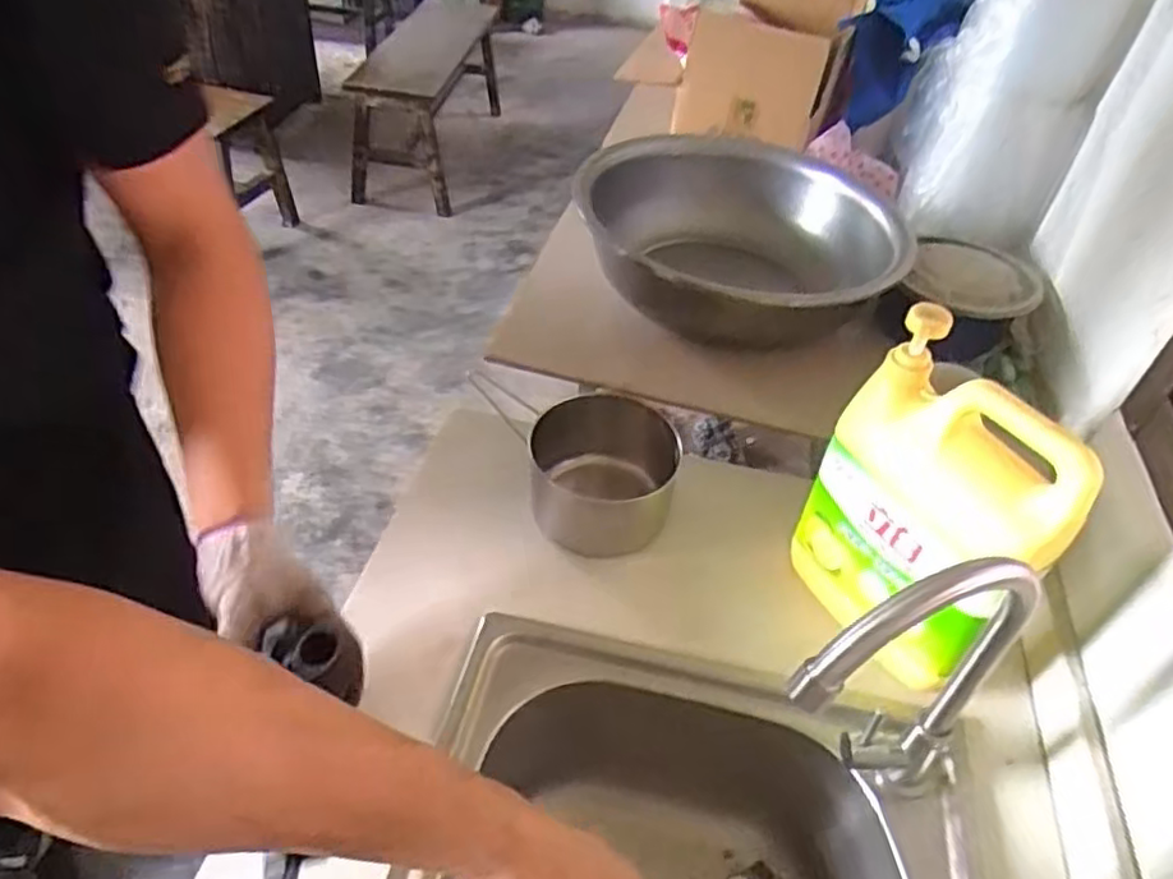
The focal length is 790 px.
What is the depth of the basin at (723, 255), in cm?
96.3
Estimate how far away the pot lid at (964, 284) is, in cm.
91.9
